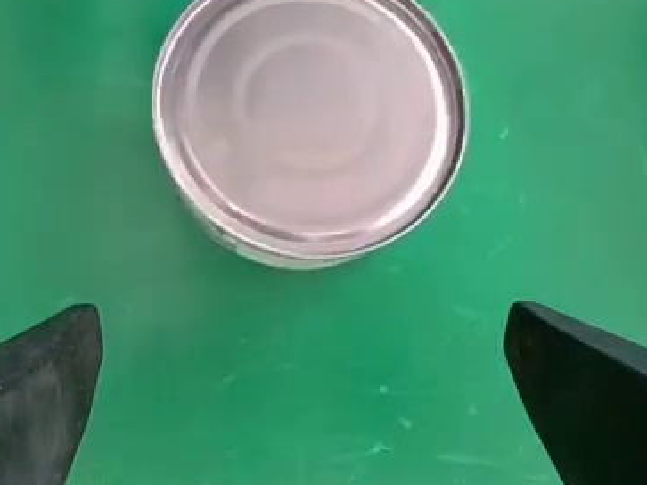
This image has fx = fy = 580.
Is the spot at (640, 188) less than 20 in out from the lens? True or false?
True.
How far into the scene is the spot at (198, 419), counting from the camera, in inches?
Somewhere near 6.8 in.
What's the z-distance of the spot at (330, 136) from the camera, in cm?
15.7 cm or so.
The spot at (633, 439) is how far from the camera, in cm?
Roughly 8.1 cm from the viewpoint.
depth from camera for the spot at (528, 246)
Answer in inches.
Roughly 8.0 in from the viewpoint.
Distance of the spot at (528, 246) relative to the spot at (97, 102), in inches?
Close to 6.0 in.
